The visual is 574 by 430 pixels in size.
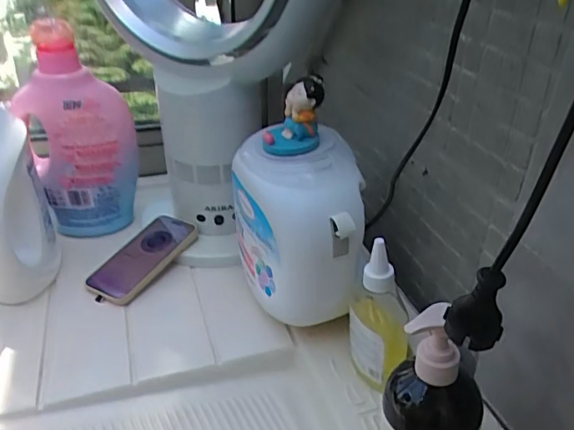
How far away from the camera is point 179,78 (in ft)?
2.10

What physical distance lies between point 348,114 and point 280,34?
0.470ft

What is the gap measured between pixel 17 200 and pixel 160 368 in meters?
0.25

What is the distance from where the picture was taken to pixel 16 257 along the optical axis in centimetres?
61.6

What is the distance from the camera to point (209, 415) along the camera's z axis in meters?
0.56

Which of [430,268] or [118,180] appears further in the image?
[118,180]

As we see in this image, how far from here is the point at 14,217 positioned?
0.60 meters

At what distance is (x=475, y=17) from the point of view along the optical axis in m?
0.50

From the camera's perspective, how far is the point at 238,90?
2.042ft

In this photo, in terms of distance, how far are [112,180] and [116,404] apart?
0.30m

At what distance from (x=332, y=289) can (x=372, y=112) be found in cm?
22.8

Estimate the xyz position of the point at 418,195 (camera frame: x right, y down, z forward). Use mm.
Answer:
(157, -23, 628)

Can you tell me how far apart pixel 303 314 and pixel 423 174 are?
0.21 m

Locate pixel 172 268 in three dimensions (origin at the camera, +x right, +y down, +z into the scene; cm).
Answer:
(-15.8, 7.4, 73.2)

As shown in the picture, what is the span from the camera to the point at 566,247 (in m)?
0.37

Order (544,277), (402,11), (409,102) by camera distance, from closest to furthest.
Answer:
(544,277)
(409,102)
(402,11)

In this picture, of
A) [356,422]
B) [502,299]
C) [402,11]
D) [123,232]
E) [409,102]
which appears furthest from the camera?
[123,232]

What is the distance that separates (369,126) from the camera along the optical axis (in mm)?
667

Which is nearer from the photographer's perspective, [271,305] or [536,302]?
[536,302]

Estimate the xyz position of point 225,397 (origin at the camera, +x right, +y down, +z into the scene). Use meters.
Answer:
(-0.067, 0.200, 0.579)

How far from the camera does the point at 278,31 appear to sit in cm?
69.7

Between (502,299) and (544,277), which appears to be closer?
(544,277)

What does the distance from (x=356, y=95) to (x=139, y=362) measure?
42.1 centimetres
